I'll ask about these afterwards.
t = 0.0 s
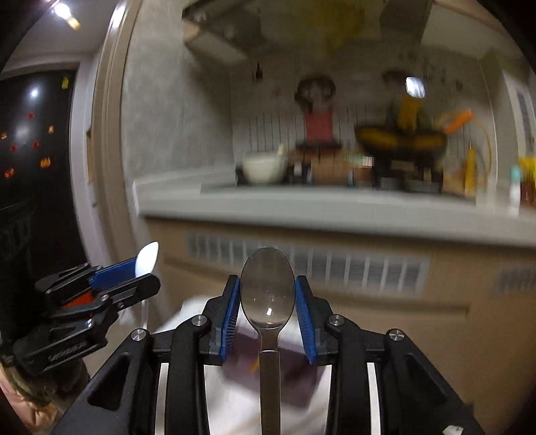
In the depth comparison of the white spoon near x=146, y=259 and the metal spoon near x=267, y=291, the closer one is the metal spoon.
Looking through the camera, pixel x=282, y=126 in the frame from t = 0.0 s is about 877 millimeters away.
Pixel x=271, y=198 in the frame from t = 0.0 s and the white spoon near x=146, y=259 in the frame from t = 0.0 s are 254 millimeters apart.
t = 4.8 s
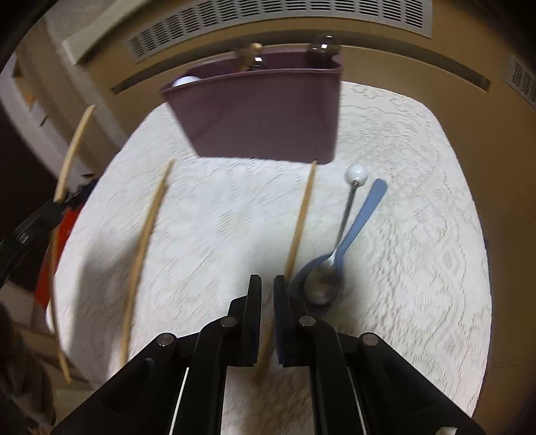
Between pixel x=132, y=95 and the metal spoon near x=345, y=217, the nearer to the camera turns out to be the metal spoon near x=345, y=217.
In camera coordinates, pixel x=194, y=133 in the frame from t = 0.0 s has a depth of 760 millimeters.
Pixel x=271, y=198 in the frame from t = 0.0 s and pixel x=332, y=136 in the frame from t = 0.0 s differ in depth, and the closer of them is pixel x=271, y=198 in the frame from t = 0.0 s.
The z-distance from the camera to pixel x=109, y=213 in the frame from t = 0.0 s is 490 millimeters.
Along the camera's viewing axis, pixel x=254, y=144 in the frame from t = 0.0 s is 965 millimeters out.
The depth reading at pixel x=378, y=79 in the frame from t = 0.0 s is 614 millimeters.
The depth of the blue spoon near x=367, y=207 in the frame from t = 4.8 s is 166 millimeters.
